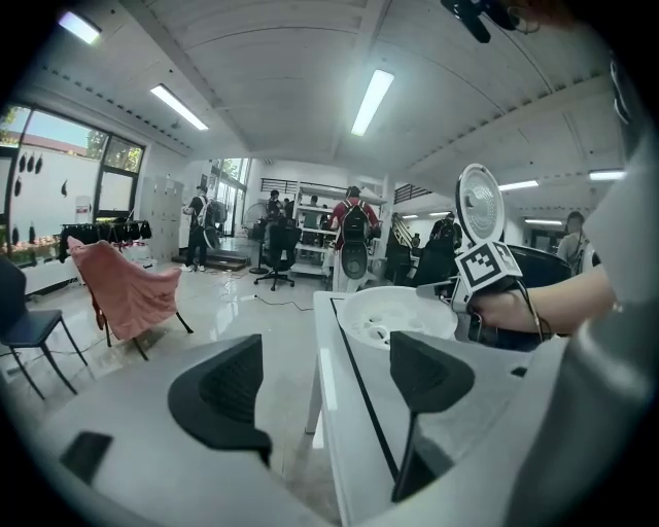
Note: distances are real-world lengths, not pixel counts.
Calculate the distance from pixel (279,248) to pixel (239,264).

approx. 151 centimeters

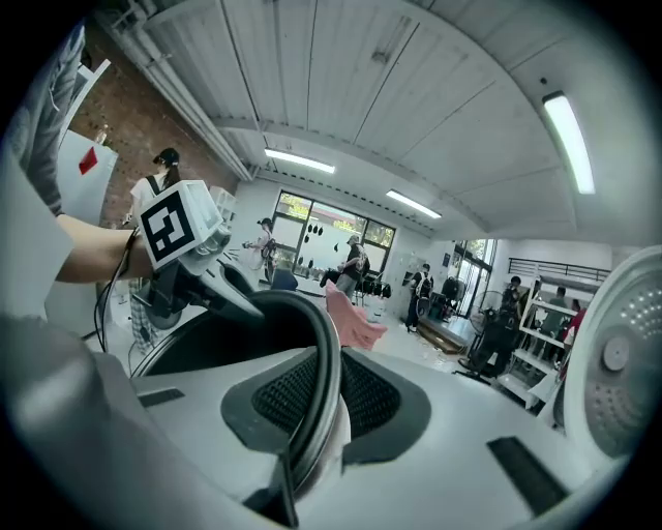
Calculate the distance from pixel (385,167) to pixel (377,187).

approx. 95 centimeters

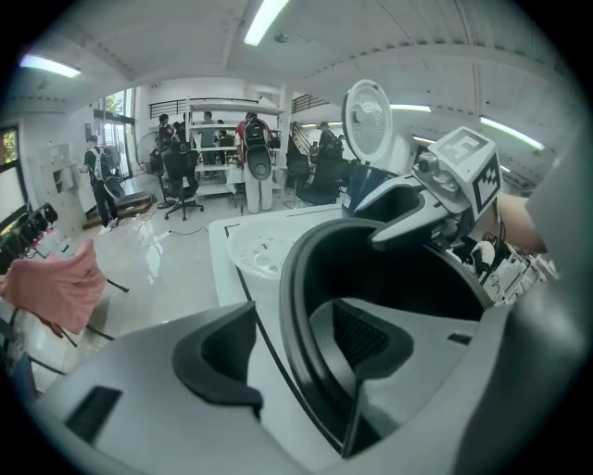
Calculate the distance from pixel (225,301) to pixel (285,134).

approx. 382 centimeters

